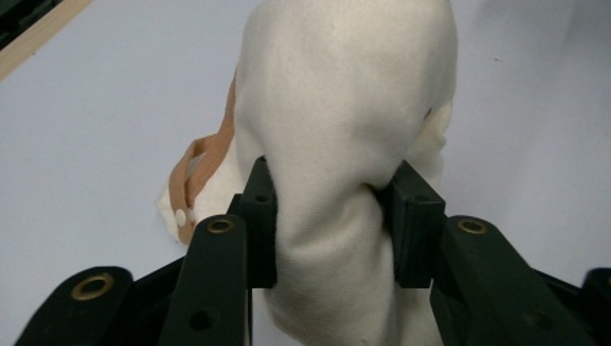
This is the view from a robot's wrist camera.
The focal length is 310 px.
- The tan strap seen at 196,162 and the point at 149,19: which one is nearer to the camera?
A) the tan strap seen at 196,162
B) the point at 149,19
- A
